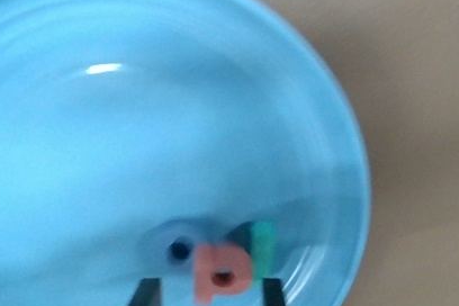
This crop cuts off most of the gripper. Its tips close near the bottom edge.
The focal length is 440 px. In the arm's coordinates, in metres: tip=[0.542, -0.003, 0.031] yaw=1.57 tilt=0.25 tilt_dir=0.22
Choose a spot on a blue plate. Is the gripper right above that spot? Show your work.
Blue plate: at (44, 109)
Where the gripper would land: (210, 281)
Error right in the picture ~ -0.062 m
Error up in the picture ~ 0.068 m
Picture right, in the arm's axes = (cos(yaw), sin(yaw)) = (cos(1.57), sin(1.57)) = (0.001, 1.000)
Picture up, in the arm's axes = (-sin(yaw), cos(yaw)) = (-1.000, 0.001)
Move = error right * picture right + error up * picture up = -0.062 * (0.001, 1.000) + 0.068 * (-1.000, 0.001) = (-0.068, -0.062) m
New position = tip + move = (0.542, -0.003) + (-0.068, -0.062) = (0.474, -0.065) m
Length of the move = sqrt((-0.068)**2 + (-0.062)**2) = 0.092 m
Lined up (within 0.02 m)? 0.092 >= 0.02, so no
